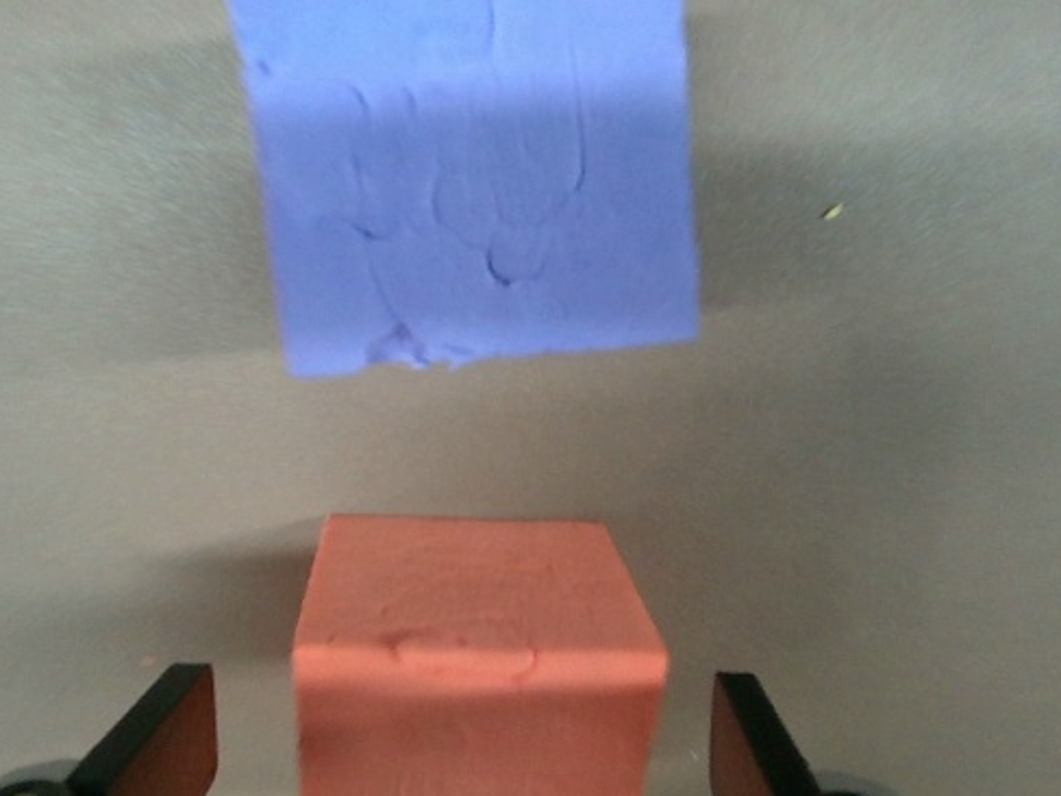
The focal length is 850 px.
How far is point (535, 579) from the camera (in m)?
0.165
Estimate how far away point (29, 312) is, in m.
0.171
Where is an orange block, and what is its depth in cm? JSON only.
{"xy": [468, 710], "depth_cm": 13.8}
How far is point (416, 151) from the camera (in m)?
0.116
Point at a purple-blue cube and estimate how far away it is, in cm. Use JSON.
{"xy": [468, 142], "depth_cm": 11.6}
